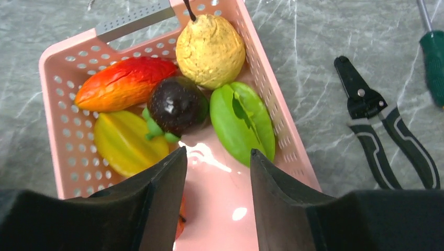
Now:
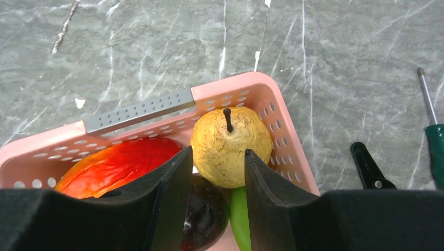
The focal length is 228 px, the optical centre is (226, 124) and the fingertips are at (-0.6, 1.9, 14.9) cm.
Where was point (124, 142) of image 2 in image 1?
[131, 58]
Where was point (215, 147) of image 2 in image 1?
[187, 39]
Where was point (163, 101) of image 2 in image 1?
[148, 9]
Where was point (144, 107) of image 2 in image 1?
[135, 15]
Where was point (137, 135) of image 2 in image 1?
[140, 52]
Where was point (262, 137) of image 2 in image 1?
[227, 33]
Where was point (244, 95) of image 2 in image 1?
[217, 8]
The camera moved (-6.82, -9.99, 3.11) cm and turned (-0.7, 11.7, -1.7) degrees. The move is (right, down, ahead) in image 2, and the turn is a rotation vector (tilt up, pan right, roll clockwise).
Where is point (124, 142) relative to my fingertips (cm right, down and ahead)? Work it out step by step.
In image 1: (131, 58)
Lens distortion: small
Without the rotation = (131, 58) rotated by (0.7, -11.7, 1.7) degrees = (72, 43)
Shift in y = 43 - 142 = -99 px
Pixels from centre = 43 - 124 = -81 px
Depth = (focal length × move down - pixels from centre × move ahead) / shift = (228 × (-9.99) - (-81) × 3.11) / (-99) = (-2277.72 - (-251.91)) / (-99) = -2025.81 / (-99) = 20.5 cm
Right of the camera = (x - centre x) × depth / focal length = (124 - 226) × 20.5 / 228 = -9.2 cm
Down from the camera = (y - centre y) × depth / focal length = (142 - 124) × 20.5 / 228 = 1.6 cm
From the fingertips = (right, down, depth) - fingertips = (-9.2, 1.6, 20.5) - (-0.6, 1.9, 14.9) = (-8.6, -0.3, 5.6) cm
Would the fingertips close on that exact spot? no
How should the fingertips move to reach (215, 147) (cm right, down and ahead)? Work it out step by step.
In image 1: (187, 39)
Lens distortion: small
Without the rotation = (187, 39) rotated by (0.7, -11.7, 1.7) degrees = (139, 29)
Shift in y = 29 - 147 = -118 px
Pixels from centre = 29 - 124 = -95 px
Depth = (focal length × move down - pixels from centre × move ahead) / shift = (228 × (-9.99) - (-95) × 3.11) / (-118) = (-2277.72 - (-295.45)) / (-118) = -1982.27 / (-118) = 16.8 cm
Right of the camera = (x - centre x) × depth / focal length = (215 - 226) × 16.8 / 228 = -0.8 cm
Down from the camera = (y - centre y) × depth / focal length = (147 - 124) × 16.8 / 228 = 1.7 cm
From the fingertips = (right, down, depth) - fingertips = (-0.8, 1.7, 16.8) - (-0.6, 1.9, 14.9) = (-0.2, -0.2, 1.9) cm
Would the fingertips close on that exact spot? maybe
